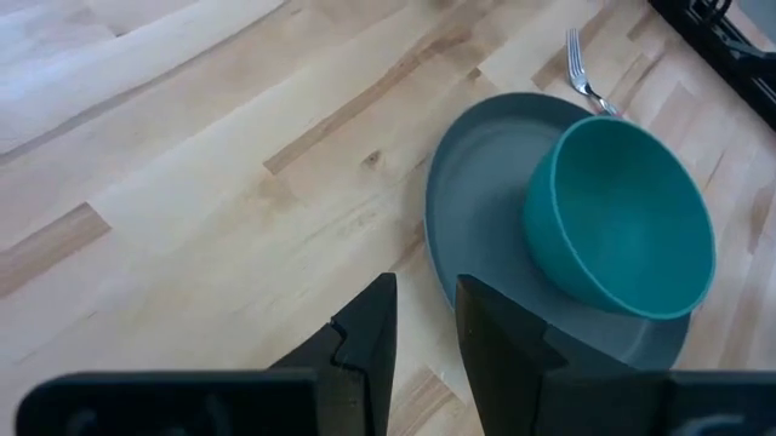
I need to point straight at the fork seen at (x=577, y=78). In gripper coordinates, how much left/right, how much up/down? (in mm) Right: 189 mm and up: 58 mm
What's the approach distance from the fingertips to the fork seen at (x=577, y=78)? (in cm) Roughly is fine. About 35 cm
